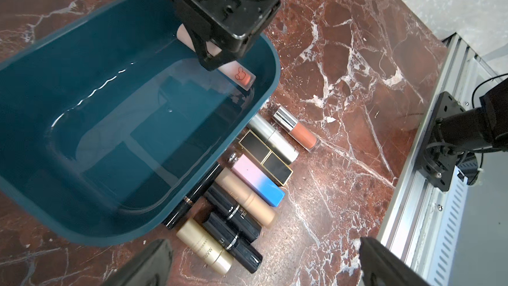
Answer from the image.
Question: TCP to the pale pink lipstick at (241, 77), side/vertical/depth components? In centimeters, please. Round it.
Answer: left by 3, up by 4 and forward by 19

